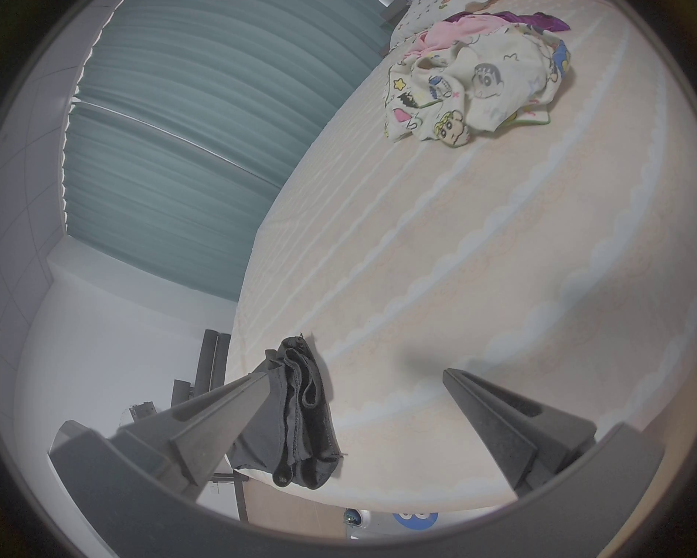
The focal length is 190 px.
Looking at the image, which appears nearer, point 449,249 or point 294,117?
point 449,249

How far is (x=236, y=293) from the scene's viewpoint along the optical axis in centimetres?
221.6

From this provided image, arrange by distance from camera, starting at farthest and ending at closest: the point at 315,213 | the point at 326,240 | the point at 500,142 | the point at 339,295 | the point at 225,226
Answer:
the point at 225,226 > the point at 315,213 > the point at 326,240 > the point at 339,295 > the point at 500,142

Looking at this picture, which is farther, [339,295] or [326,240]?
[326,240]

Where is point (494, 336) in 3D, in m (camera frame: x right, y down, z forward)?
(0.092, 0.036, 0.100)

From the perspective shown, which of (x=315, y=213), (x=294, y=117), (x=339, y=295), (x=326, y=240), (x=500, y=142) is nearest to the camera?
(x=500, y=142)

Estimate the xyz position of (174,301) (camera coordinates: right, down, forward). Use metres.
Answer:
(-2.006, 0.256, 1.731)

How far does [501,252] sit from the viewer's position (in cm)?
11.2

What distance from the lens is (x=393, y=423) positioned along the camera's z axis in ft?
0.416

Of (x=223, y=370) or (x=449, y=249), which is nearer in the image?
(x=449, y=249)

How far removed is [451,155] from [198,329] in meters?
2.564

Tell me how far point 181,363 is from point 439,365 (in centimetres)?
247.7

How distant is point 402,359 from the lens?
0.146 meters

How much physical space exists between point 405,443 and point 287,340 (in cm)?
19.8

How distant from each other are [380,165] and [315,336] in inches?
11.05

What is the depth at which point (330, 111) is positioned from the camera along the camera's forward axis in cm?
114.0

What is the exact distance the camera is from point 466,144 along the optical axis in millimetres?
160

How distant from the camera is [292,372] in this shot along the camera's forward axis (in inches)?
8.75

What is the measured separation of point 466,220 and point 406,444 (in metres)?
0.184

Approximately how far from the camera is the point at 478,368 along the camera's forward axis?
3.93 inches

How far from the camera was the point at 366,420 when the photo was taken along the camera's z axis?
14.6 cm

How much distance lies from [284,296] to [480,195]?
38.1 cm

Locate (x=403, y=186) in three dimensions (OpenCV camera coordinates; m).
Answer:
(0.068, -0.116, 0.221)
